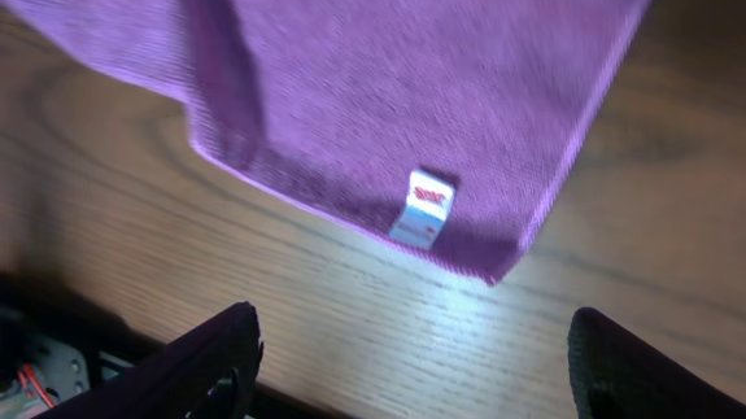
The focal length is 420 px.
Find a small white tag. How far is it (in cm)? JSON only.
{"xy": [417, 228], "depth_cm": 20.8}
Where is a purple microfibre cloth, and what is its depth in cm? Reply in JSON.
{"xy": [361, 66], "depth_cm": 20.0}
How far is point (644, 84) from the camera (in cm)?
16.2
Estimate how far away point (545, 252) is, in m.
0.191
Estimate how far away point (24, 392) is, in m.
0.314
